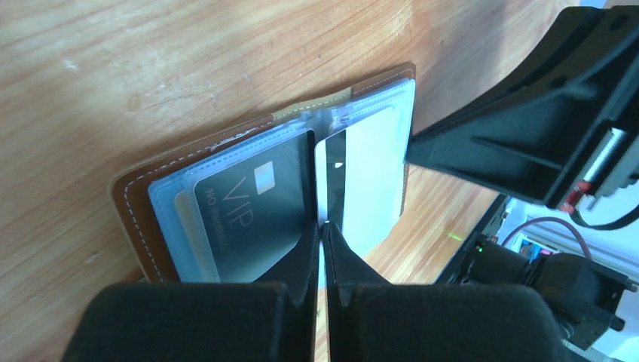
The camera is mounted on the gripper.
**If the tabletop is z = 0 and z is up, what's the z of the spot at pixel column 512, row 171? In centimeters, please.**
6.0

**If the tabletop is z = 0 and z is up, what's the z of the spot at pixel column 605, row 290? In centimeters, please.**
13.8

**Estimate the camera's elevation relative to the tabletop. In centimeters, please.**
10.0

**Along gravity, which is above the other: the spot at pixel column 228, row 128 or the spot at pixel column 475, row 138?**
spot at pixel column 475, row 138

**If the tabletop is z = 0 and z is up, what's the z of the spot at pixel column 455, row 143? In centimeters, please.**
3.3

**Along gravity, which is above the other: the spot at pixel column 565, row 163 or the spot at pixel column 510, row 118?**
spot at pixel column 565, row 163

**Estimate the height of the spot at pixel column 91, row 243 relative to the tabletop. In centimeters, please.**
0.0

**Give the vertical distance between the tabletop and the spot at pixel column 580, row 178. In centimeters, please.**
9.0

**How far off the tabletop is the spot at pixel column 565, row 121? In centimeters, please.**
7.4

